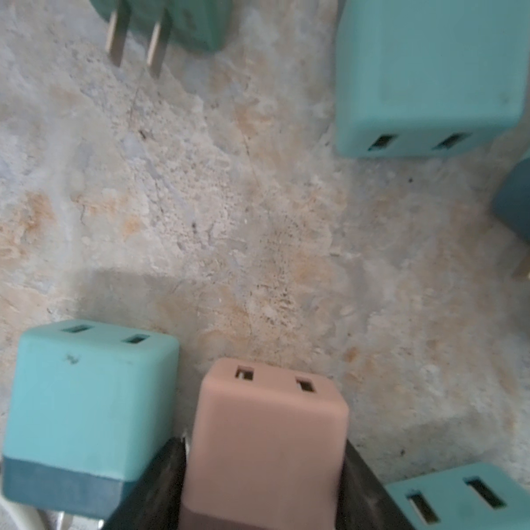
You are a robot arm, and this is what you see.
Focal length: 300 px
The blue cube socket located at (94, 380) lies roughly 5.1 cm from the fingertips.
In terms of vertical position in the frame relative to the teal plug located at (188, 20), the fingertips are further down.
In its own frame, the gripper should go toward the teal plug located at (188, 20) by 1.6 cm to the left and 11.2 cm up.
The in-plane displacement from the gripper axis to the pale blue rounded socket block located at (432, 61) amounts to 4.3 cm to the right and 10.0 cm up.
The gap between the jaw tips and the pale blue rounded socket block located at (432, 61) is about 11.1 cm.
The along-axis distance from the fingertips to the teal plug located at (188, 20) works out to 4.4 cm.
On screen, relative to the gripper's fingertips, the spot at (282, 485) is lower.
